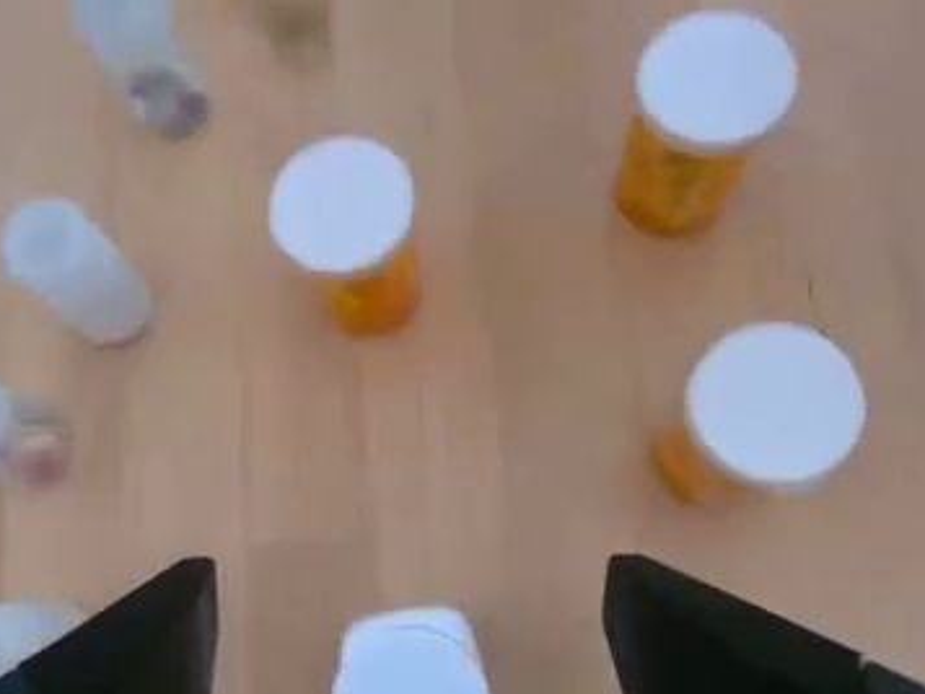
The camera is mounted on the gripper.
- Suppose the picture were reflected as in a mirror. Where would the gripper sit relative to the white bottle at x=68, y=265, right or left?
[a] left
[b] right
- [a]
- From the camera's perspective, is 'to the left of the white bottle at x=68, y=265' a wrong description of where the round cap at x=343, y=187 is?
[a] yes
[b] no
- [a]
